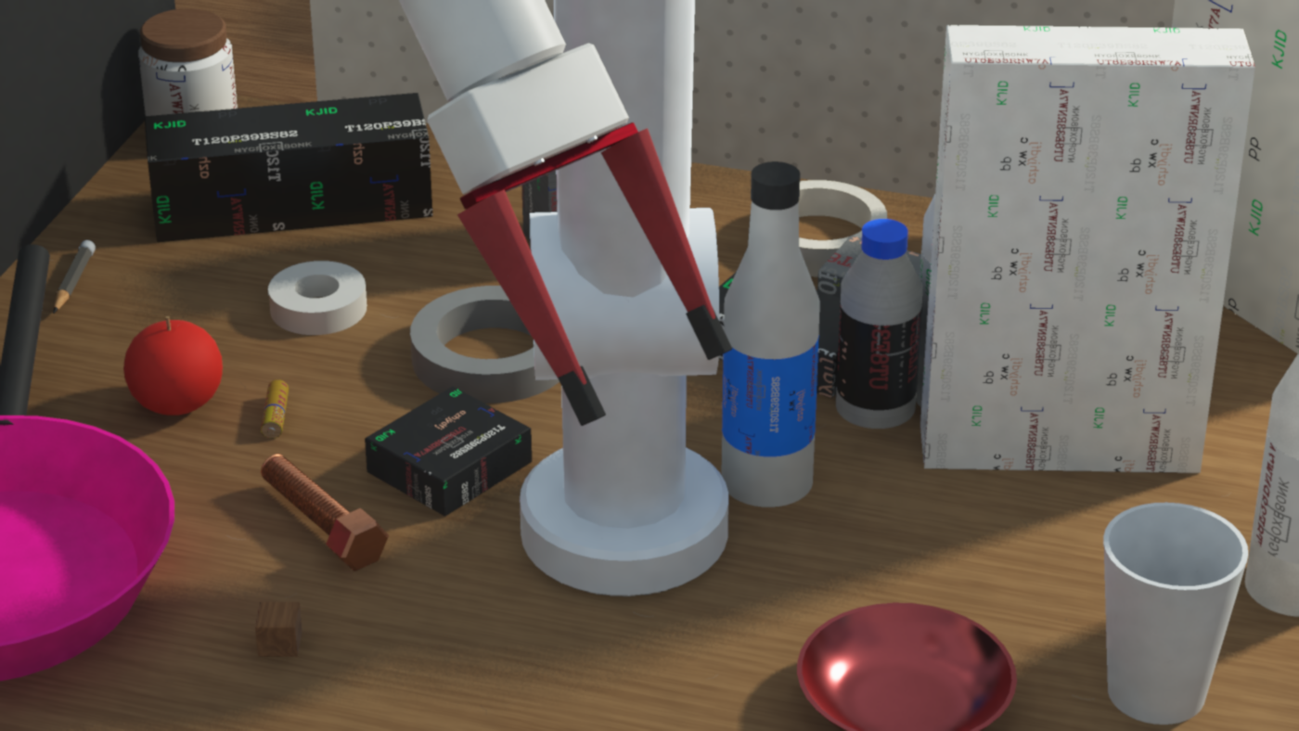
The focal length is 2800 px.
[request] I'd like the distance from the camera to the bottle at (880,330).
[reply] 1.84 metres.
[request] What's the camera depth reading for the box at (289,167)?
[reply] 2.07 metres.
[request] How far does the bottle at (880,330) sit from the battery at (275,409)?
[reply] 0.41 metres.
